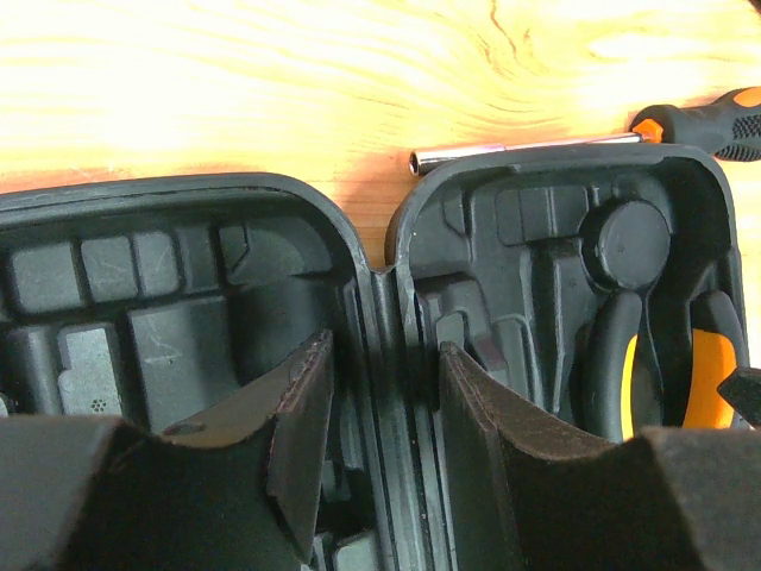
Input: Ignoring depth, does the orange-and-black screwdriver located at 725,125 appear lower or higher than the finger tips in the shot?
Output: In the shot, the orange-and-black screwdriver located at 725,125 appears higher than the finger tips.
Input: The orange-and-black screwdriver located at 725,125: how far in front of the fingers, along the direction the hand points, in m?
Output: 0.091 m in the pointing direction.
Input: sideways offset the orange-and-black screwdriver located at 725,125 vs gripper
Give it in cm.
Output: Best guess: 13.6 cm to the right.
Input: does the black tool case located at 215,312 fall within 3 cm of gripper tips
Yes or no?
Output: No.
